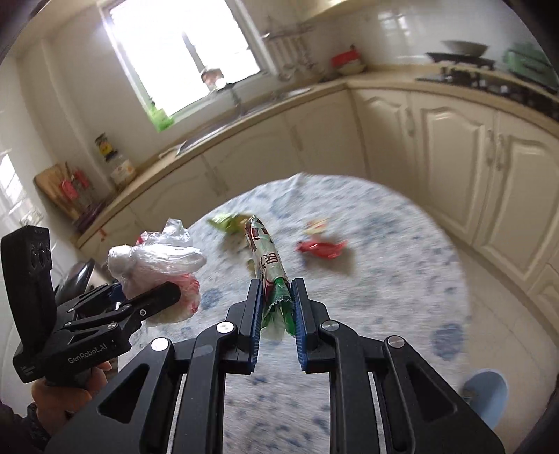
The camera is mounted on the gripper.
Q: What's the camera depth reading for the point at (188, 152) (inches)? A rough figure will do. Spell it out.
A: Thirty-three inches
Q: Hey, which is nearer the camera, the point at (427, 350) or the point at (264, 156)?
A: The point at (427, 350)
Q: How far away does the point at (149, 81) sit from the point where this was shot (inches)? A rough figure will do. Spell it out.
A: Forty-one inches
Q: The point at (280, 373) is it farther from camera than the point at (391, 344)?
A: Yes
Q: In this photo, does the point at (109, 299) lie less than 2.9 inches from the point the shot was taken from?
A: No
Q: Estimate the real-world distance between the point at (264, 156) and the point at (391, 344). [inches] A rough figure will do. Spell it out.
A: Thirty-nine inches
